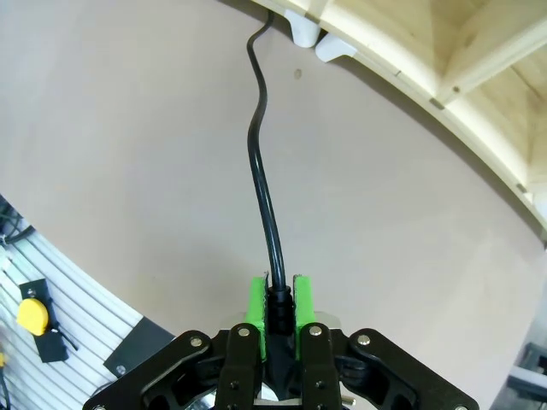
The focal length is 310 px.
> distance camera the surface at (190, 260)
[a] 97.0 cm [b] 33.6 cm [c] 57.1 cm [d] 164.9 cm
b
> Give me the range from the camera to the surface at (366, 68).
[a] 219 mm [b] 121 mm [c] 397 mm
c
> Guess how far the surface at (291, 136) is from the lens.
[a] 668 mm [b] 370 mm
b
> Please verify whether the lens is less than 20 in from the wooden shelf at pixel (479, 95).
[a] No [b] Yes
b
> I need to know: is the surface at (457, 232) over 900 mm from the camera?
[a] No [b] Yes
a
